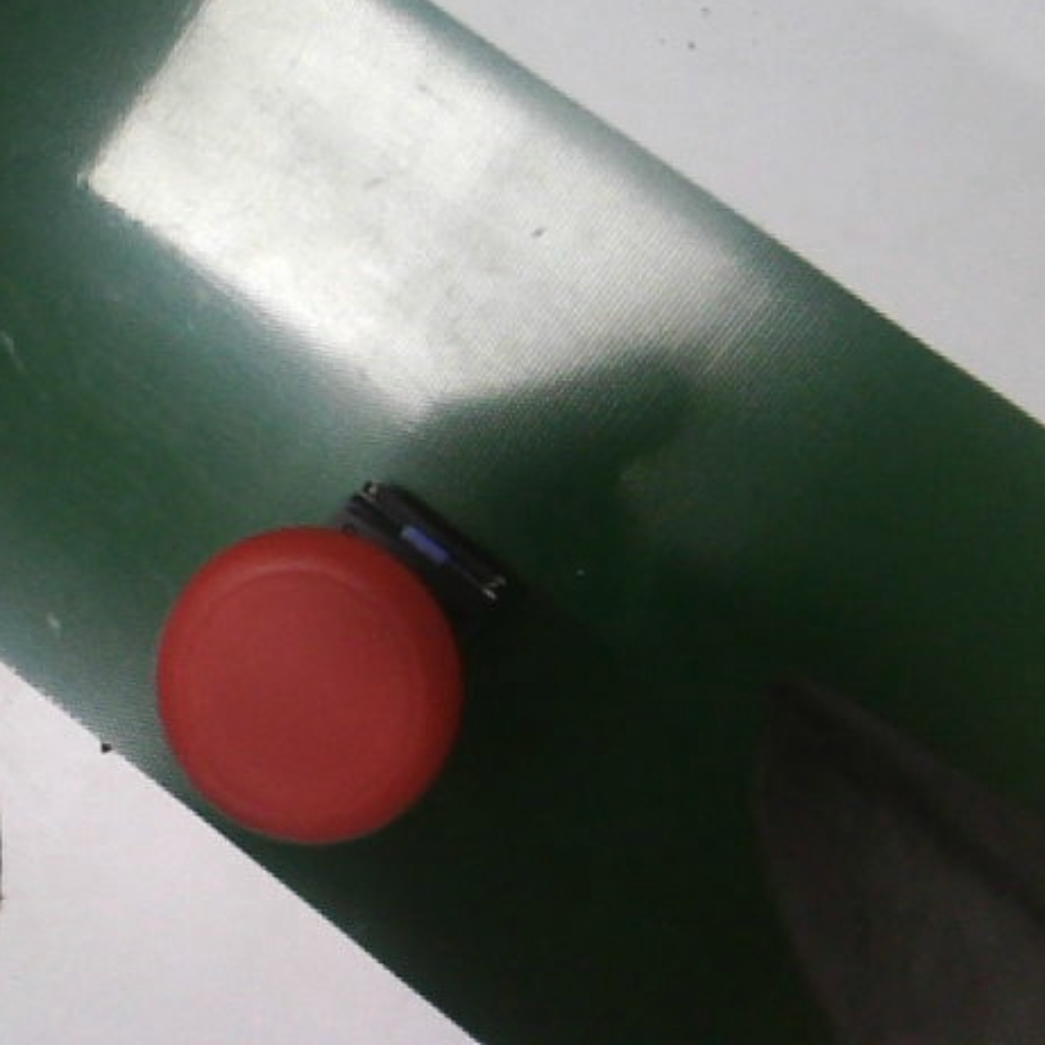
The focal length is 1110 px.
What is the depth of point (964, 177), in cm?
25.3
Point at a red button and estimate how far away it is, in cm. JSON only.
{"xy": [309, 653], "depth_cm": 12.8}
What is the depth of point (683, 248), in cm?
19.6
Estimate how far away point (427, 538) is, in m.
0.203
